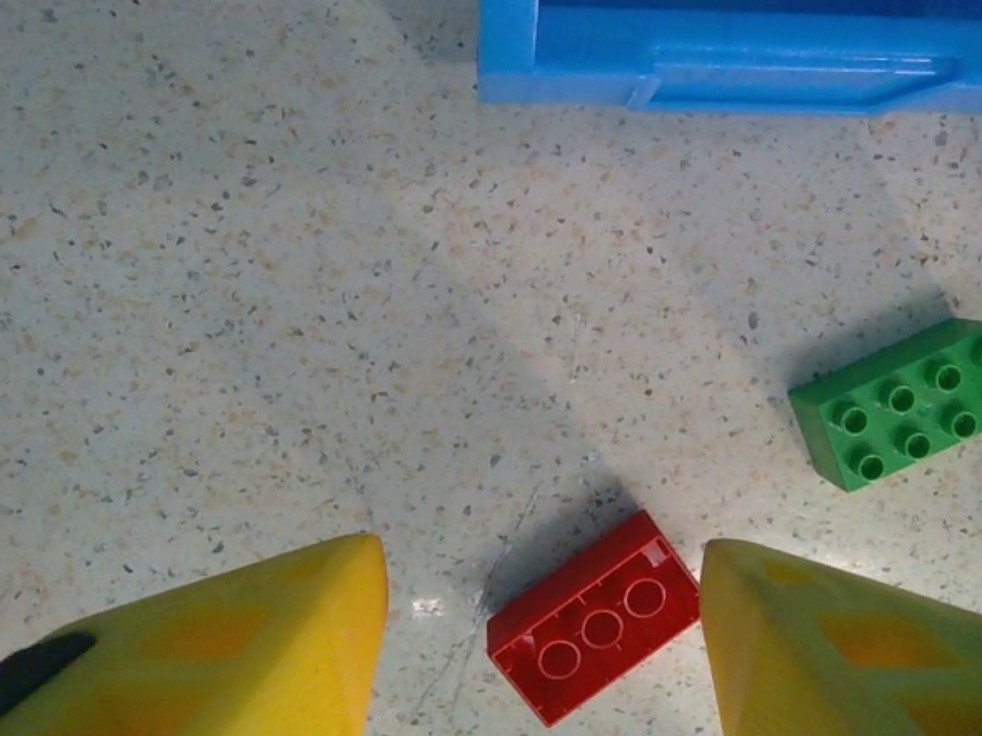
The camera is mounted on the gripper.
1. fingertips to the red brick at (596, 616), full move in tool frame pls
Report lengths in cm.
1.7 cm right, 9.3 cm down, 7.0 cm forward
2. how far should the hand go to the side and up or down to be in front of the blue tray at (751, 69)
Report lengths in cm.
4.7 cm right, 6.0 cm up
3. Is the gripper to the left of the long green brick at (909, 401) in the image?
yes
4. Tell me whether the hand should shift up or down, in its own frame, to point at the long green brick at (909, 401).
down
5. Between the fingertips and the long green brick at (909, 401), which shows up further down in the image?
the fingertips
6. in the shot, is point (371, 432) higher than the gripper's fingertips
yes
